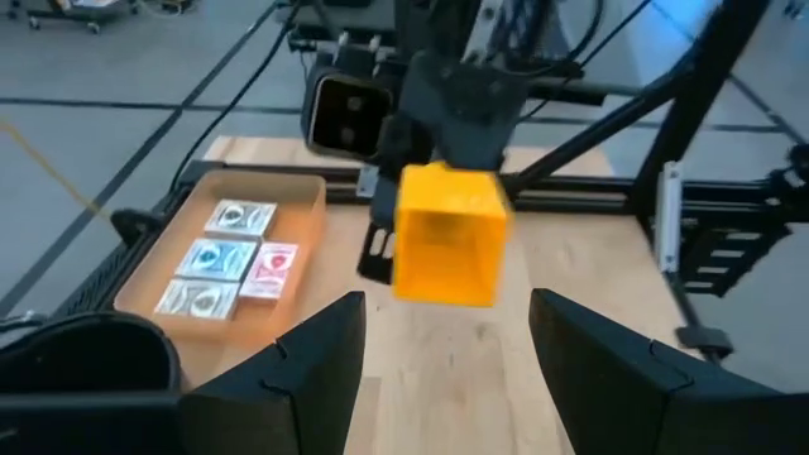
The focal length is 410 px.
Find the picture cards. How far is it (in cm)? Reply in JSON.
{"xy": [228, 259], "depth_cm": 54.9}
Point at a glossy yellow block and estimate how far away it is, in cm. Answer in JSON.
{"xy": [446, 235], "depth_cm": 11.7}
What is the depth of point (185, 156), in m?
2.199
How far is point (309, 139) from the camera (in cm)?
23.8
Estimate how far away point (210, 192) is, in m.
0.628
